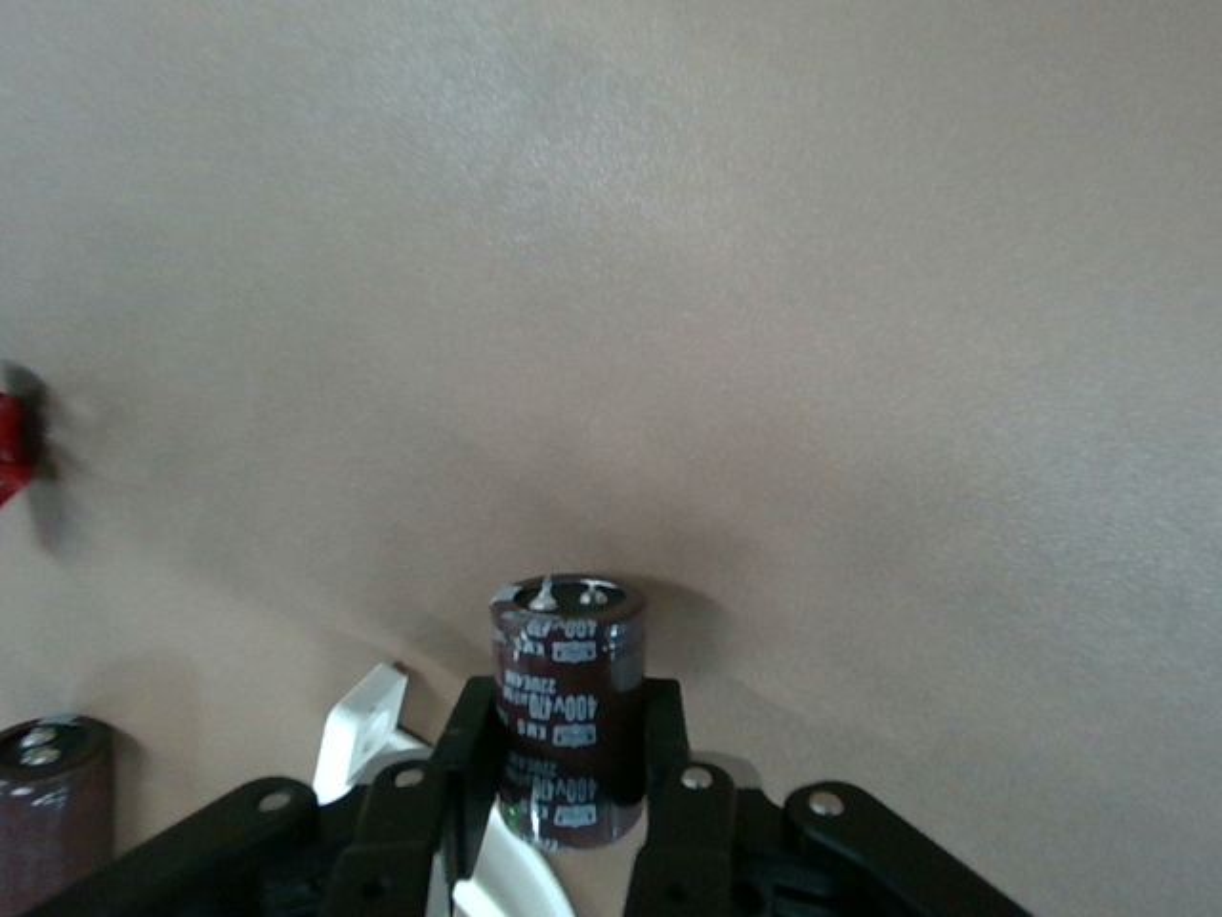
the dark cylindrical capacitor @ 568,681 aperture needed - 29 mm
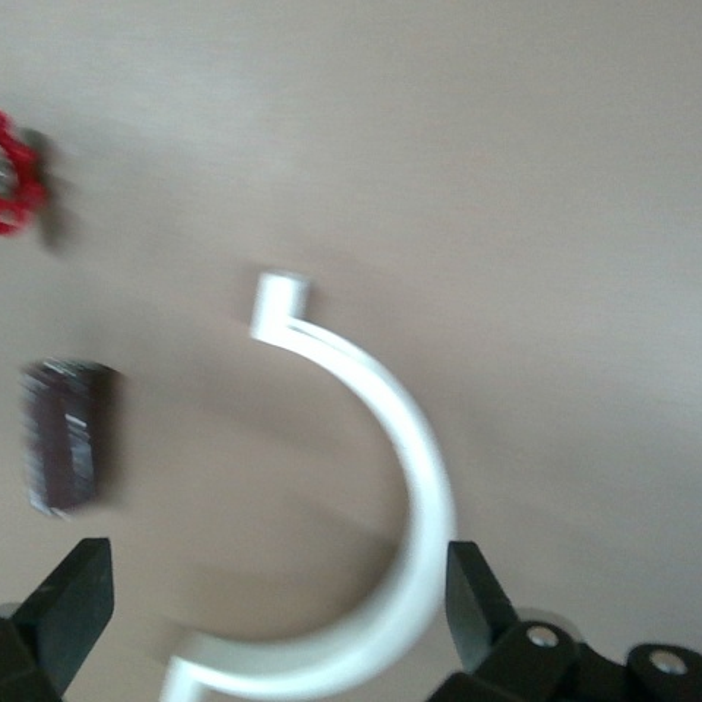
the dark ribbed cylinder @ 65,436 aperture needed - 36 mm
